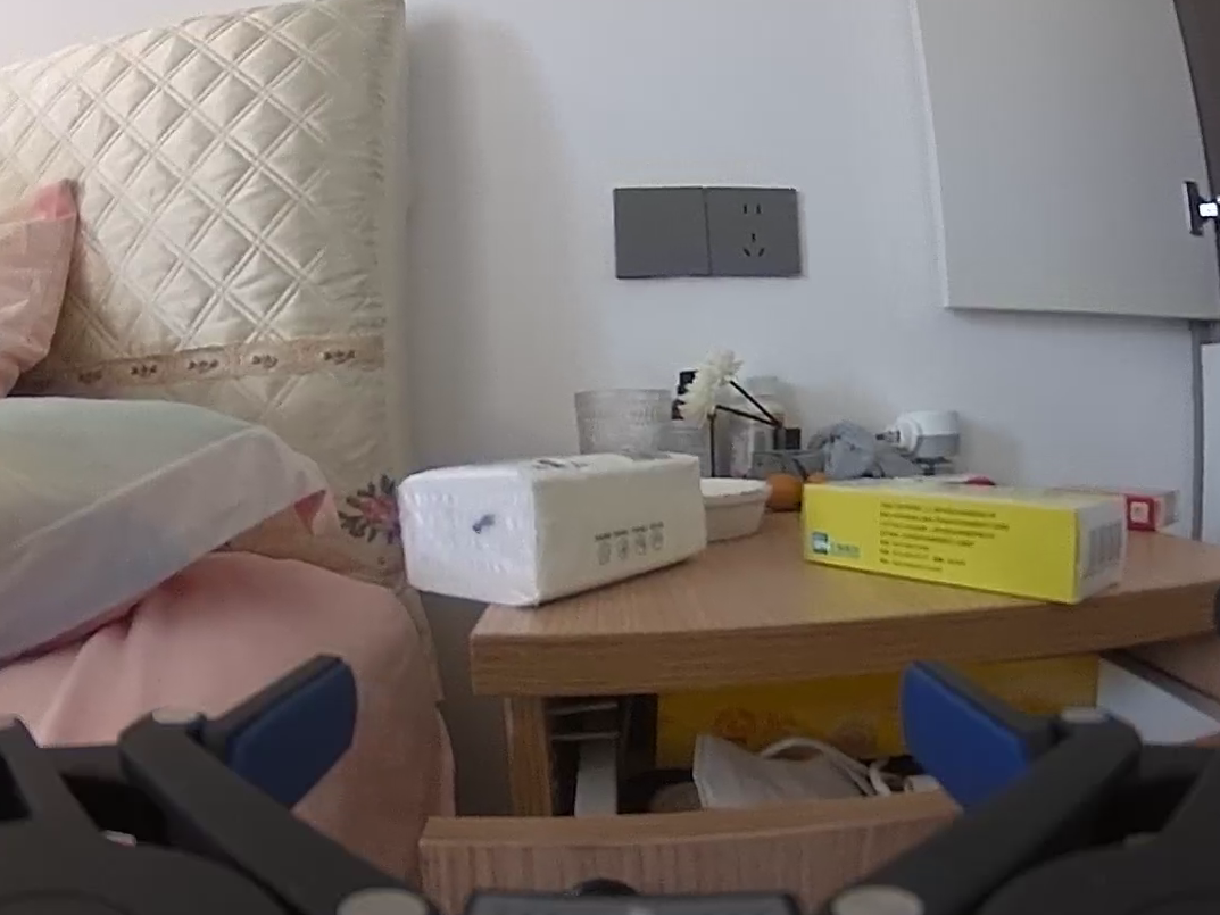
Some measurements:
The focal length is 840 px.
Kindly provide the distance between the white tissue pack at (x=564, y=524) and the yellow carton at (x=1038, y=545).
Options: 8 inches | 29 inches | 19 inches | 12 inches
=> 8 inches
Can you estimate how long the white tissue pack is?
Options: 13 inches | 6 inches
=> 6 inches
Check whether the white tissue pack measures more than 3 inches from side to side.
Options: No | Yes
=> No
